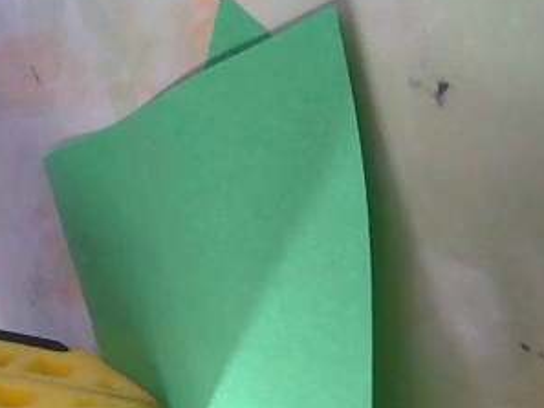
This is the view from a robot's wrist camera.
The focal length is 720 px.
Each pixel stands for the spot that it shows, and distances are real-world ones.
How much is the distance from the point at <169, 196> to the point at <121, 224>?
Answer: 0.021 m
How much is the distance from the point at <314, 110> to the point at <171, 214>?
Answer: 0.042 m
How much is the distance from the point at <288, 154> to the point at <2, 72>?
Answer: 0.104 m
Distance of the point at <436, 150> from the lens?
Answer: 0.077 m
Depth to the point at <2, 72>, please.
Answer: 0.173 m
